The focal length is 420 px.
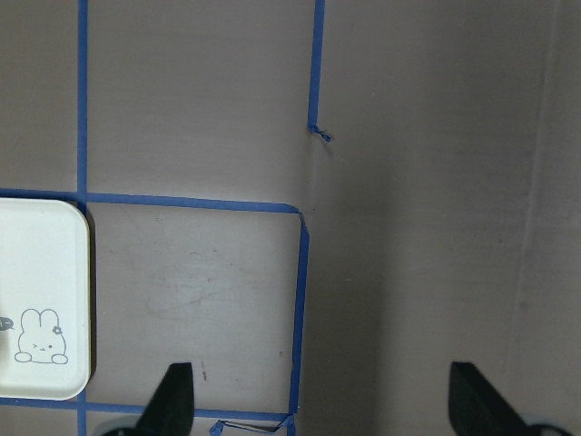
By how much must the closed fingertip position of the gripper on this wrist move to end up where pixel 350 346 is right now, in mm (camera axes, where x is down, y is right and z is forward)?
(84, 52, 309)

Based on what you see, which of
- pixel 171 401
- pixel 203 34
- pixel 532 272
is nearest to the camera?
pixel 171 401

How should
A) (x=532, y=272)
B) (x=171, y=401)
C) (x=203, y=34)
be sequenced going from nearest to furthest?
(x=171, y=401) < (x=203, y=34) < (x=532, y=272)

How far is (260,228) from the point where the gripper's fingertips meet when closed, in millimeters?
301

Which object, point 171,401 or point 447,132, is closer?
point 171,401

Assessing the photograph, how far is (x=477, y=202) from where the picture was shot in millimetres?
450

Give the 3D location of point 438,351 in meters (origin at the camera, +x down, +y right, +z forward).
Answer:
(0.147, 0.163, 0.470)

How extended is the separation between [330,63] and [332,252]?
0.198 meters

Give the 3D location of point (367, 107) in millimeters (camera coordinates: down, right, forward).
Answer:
(-117, 77, 437)

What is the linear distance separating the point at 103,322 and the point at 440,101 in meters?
0.434

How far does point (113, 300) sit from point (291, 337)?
20.1 cm

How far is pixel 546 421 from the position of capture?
481 mm

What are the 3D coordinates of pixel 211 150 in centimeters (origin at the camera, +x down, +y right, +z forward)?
(-7.3, -8.6, 44.3)

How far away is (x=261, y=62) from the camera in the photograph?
43.2 cm

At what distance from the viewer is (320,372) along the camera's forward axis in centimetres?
47.3

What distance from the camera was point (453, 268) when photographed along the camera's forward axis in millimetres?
459

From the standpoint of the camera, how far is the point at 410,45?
16.94 inches

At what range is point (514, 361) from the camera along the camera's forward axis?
18.58 inches

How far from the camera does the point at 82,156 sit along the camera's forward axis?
44.4 cm

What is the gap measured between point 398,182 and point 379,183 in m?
0.021

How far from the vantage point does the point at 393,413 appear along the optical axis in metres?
0.479

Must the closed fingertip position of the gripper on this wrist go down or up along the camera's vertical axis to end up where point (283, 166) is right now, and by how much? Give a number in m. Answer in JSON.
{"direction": "up", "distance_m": 0.114}

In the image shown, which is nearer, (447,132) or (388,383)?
(447,132)

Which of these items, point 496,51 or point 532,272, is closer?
point 496,51

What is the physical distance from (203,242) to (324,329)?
0.164m

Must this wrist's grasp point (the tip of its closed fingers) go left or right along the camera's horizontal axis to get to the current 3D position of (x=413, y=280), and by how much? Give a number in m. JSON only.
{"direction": "right", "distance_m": 0.119}

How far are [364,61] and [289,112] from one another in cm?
9.3
